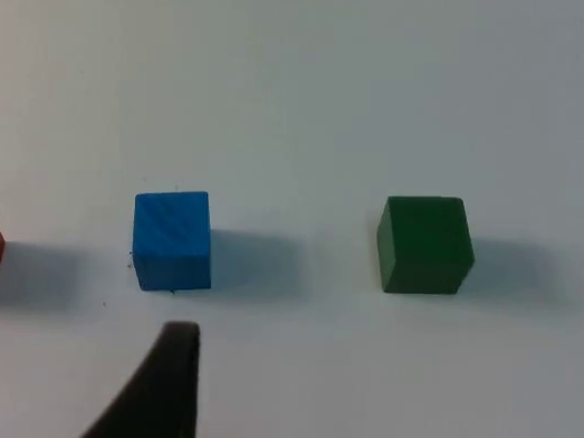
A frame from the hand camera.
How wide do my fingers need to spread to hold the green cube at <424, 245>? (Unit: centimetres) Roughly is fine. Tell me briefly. 7 centimetres or so.
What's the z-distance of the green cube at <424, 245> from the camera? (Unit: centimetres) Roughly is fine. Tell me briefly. Approximately 44 centimetres.
